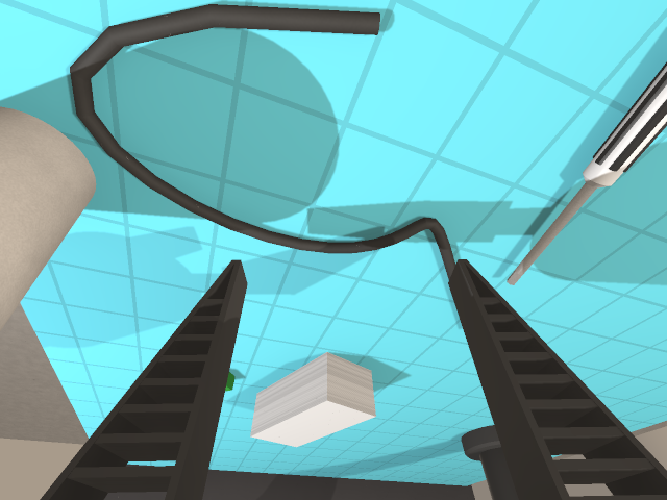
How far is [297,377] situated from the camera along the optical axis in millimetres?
274

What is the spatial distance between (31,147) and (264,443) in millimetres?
429

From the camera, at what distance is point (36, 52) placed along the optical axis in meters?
0.111

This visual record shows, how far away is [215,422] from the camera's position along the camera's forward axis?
0.338 ft

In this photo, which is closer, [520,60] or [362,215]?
[520,60]

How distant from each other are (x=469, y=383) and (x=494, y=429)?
0.136 m

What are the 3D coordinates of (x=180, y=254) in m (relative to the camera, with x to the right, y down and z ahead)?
(-0.087, 0.003, 0.181)

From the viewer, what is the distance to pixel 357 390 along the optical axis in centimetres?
25.9

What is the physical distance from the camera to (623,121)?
0.419ft

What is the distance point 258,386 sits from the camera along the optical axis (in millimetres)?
304

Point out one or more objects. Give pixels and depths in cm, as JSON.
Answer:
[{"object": "screwdriver", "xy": [612, 158], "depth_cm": 13.2}, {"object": "block", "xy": [314, 402], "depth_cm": 24.2}]

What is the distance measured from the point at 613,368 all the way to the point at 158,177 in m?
0.389

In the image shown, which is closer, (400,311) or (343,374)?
(400,311)

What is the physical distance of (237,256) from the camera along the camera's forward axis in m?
0.183

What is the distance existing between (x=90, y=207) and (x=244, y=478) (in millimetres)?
545

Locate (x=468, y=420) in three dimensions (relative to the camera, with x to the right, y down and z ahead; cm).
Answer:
(16.0, 20.2, 37.7)

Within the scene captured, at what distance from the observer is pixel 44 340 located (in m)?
0.241
